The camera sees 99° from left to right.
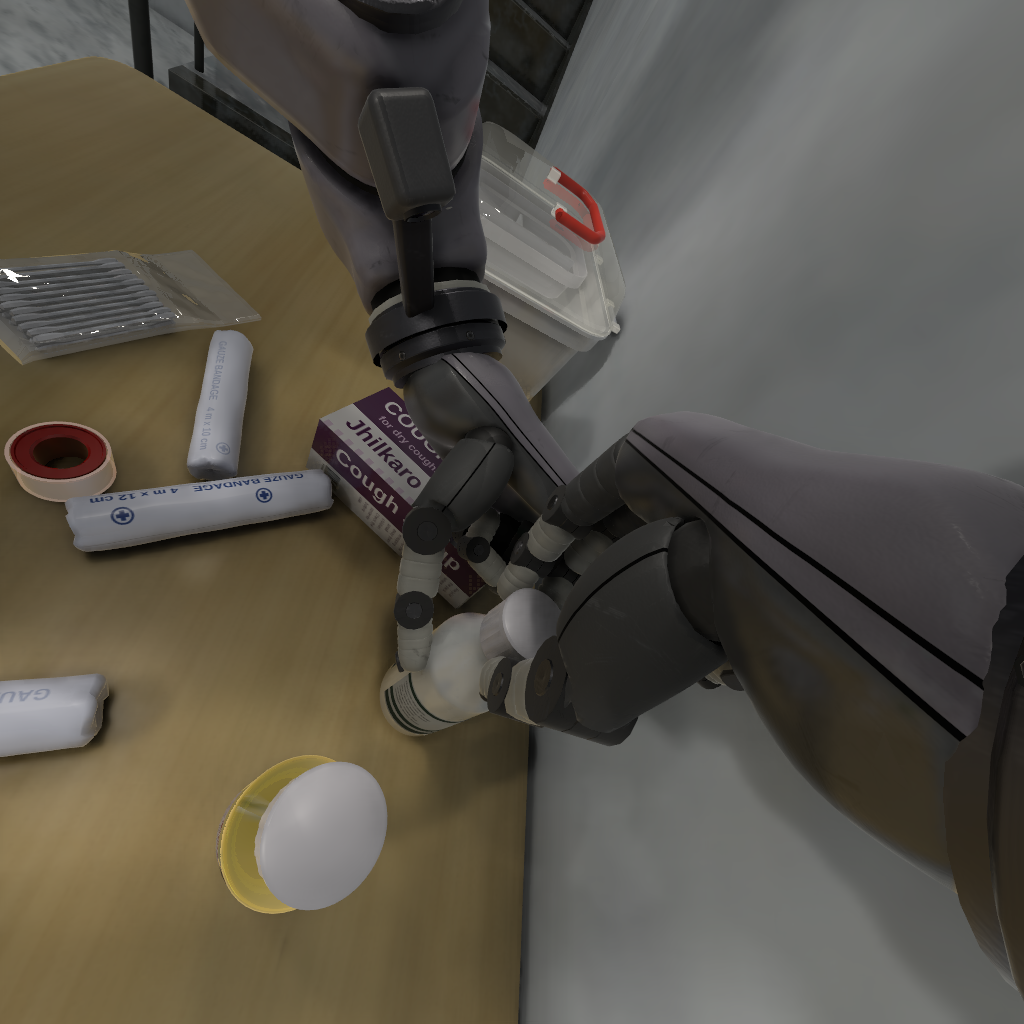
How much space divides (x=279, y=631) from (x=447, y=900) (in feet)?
0.521

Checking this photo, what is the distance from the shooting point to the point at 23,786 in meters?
0.164

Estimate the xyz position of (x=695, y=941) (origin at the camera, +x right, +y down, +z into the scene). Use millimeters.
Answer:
(64, 151, 151)

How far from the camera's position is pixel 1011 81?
16.2 cm

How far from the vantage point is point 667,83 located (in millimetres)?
507

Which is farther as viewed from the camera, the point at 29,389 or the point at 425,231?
the point at 29,389

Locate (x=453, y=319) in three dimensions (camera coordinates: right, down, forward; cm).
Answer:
(-2.4, -7.8, 17.6)

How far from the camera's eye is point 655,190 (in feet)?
1.389

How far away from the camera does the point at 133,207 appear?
0.330m

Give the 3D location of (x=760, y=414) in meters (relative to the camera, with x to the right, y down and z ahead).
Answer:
(0.121, -0.047, 0.210)

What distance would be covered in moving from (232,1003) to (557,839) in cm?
14.5

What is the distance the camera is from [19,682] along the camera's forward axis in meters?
0.164

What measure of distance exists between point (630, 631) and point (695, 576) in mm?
15

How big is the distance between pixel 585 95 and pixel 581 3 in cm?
126.6

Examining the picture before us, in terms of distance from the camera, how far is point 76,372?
0.249 meters

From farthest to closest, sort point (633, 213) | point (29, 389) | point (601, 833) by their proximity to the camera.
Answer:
point (633, 213) → point (29, 389) → point (601, 833)

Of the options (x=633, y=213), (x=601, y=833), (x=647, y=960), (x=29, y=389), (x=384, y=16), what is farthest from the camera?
(x=633, y=213)

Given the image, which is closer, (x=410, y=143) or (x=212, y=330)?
(x=410, y=143)

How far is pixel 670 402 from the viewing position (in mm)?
277

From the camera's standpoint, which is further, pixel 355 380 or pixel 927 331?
pixel 355 380

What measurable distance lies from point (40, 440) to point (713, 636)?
299 mm

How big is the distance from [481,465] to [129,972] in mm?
223

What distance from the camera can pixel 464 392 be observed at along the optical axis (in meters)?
0.180
